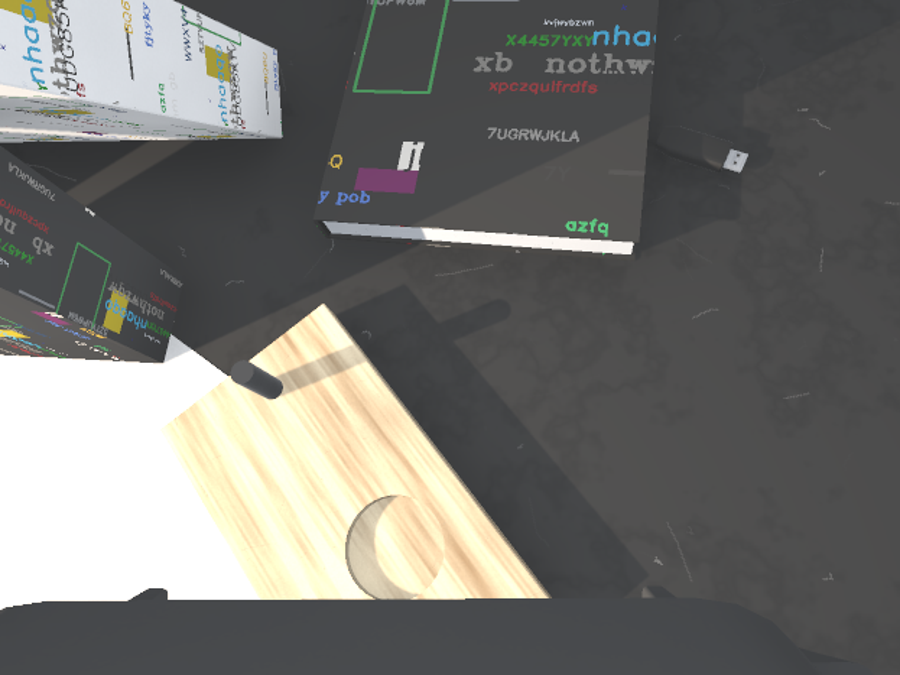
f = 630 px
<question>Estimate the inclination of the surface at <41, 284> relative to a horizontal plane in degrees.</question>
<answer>90</answer>
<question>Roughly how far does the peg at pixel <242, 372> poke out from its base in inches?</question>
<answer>0.9</answer>
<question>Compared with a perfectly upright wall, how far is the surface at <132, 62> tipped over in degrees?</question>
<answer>0</answer>
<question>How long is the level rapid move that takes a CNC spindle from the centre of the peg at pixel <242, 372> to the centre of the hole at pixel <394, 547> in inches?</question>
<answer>2.9</answer>
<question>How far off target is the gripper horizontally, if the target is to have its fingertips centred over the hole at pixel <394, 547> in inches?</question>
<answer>1.0</answer>
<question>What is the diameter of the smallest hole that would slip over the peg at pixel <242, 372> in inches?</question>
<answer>0.3</answer>
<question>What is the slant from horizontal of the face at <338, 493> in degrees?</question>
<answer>0</answer>
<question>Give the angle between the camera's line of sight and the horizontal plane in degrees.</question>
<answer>69</answer>
